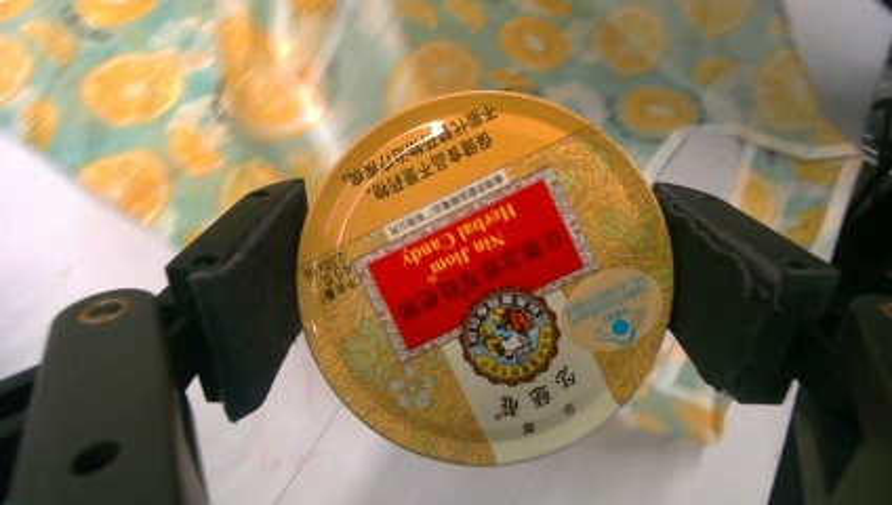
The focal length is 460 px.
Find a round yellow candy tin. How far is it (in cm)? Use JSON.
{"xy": [484, 257], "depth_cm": 7.9}
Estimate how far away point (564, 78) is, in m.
0.300
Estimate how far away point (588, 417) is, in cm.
8.0
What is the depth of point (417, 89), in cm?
28.5
